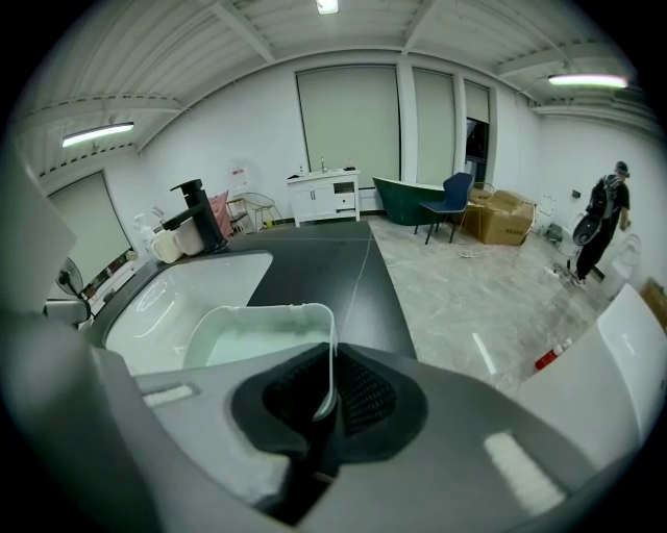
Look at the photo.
Question: Give the 3D distance separating the surface at (417, 191) and the surface at (243, 151). I need it in feet.
Answer: Approximately 9.4 feet

Question: depth from camera for the surface at (426, 231)
I need it in feet.
Answer: Approximately 6.6 feet

Question: At what distance from the camera does the surface at (452, 183) appear in feet?
Answer: Approximately 5.0 feet

Question: What is the depth value of the surface at (268, 155) in feet?
Answer: Approximately 7.3 feet

Question: Tell me the distance from the viewpoint to the surface at (336, 130). I need it in feet.
Answer: Approximately 6.9 feet

Question: Compute the norm of the vector from the surface at (426, 231) to the surface at (452, 183). I need it in feet.
Answer: Approximately 2.4 feet

